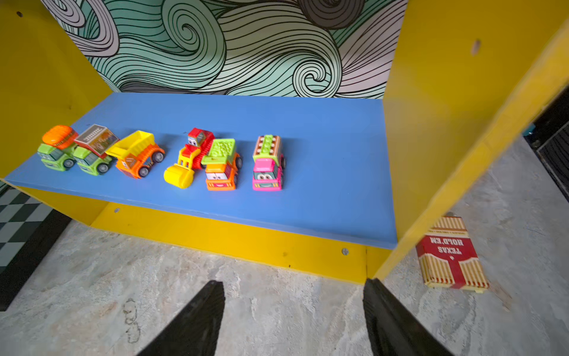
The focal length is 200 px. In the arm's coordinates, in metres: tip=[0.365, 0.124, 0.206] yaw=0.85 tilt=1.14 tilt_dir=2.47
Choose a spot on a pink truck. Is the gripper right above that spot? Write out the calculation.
Pink truck: at (267, 167)
Going straight down, the gripper lands at: (305, 326)
Offset right in the picture: about -0.027 m
Offset up in the picture: about 0.107 m
Picture right, in the arm's axes = (cos(yaw), sin(yaw)) = (cos(0.85), sin(0.85)) = (0.660, 0.751)
Picture up, in the arm's axes = (-sin(yaw), cos(yaw)) = (-0.751, 0.660)
Move = offset right * picture right + offset up * picture up = -0.027 * (0.660, 0.751) + 0.107 * (-0.751, 0.660) = (-0.098, 0.050) m
Goal = tip + move = (0.365, 0.124) + (-0.098, 0.050) = (0.267, 0.174) m
Distance to move = sqrt((-0.098)^2 + 0.050^2) = 0.110 m
Lined up (within 0.02 m)? 0.110 >= 0.02, so no
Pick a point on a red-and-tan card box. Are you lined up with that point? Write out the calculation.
Red-and-tan card box: at (449, 252)
Going straight down, the gripper lands at: (305, 326)
Offset right in the picture: about 0.199 m
Offset up in the picture: about 0.076 m
Picture right, in the arm's axes = (cos(yaw), sin(yaw)) = (cos(0.85), sin(0.85)) = (0.660, 0.751)
Picture up, in the arm's axes = (-sin(yaw), cos(yaw)) = (-0.751, 0.660)
Move = offset right * picture right + offset up * picture up = 0.199 * (0.660, 0.751) + 0.076 * (-0.751, 0.660) = (0.074, 0.200) m
Goal = tip + move = (0.365, 0.124) + (0.074, 0.200) = (0.439, 0.324) m
Distance to move = sqrt(0.074^2 + 0.200^2) = 0.213 m
Lined up (within 0.02 m)? 0.213 >= 0.02, so no
